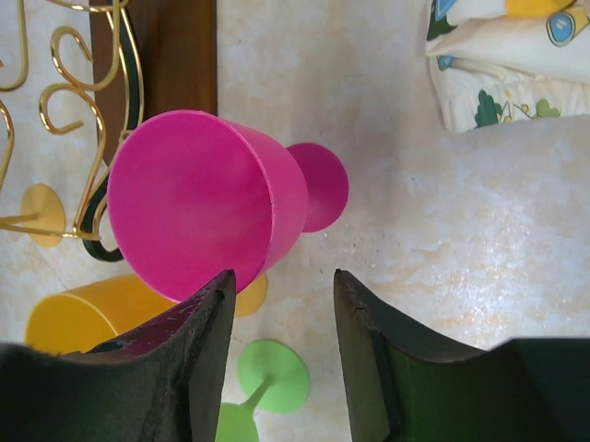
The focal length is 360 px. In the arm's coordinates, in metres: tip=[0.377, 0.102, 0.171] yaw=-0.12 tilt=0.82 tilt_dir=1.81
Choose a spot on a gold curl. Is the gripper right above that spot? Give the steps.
Gold curl: pixel (93, 87)
Going straight down, the gripper lands at: (356, 228)
Gap right in the picture ≈ -0.150 m
Gap up in the picture ≈ 0.098 m
Picture right, in the arm's axes = (cos(yaw), sin(yaw)) = (cos(-0.12), sin(-0.12)) = (0.993, -0.120)
Picture up, in the arm's axes = (-sin(yaw), cos(yaw)) = (0.120, 0.993)
Move = gap right × picture right + gap up × picture up = -0.150 × (0.993, -0.120) + 0.098 × (0.120, 0.993) = (-0.137, 0.115) m
Target = tip + move = (0.377, 0.102) + (-0.137, 0.115) = (0.240, 0.217) m
Length of the move = √((-0.137)² + 0.115²) = 0.179 m
Lined up (within 0.02 m)? 0.179 ≥ 0.02, so no
